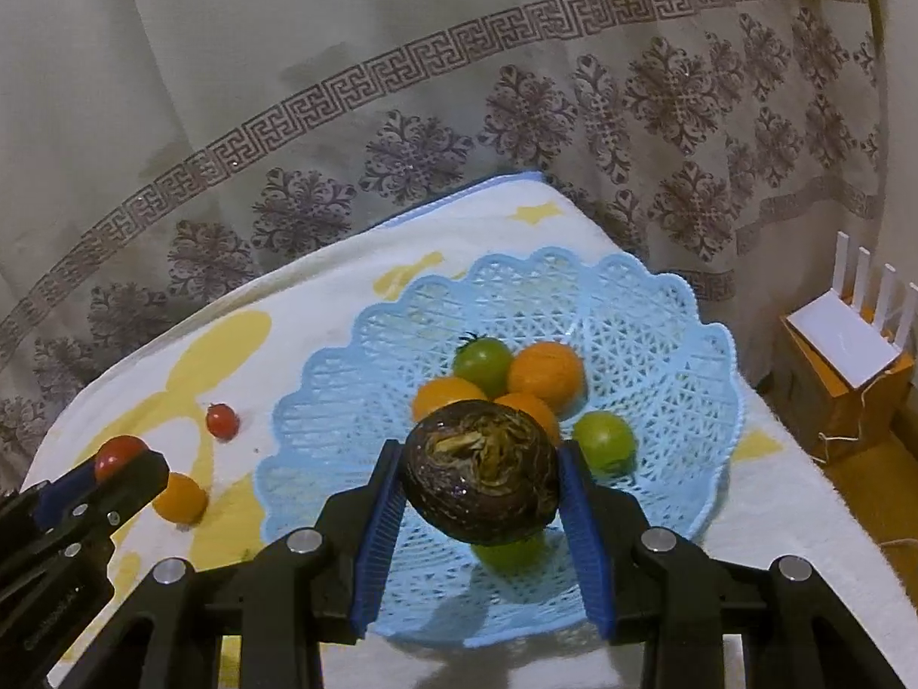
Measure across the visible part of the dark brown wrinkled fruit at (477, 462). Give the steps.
Actual span ≈ 3.8 cm
Edges: (469, 399), (488, 546)
Apparent span = √((488 - 469)² + (546 - 399)²) = 148 px
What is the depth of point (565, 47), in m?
0.42
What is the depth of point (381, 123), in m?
0.50
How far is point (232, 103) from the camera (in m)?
0.44
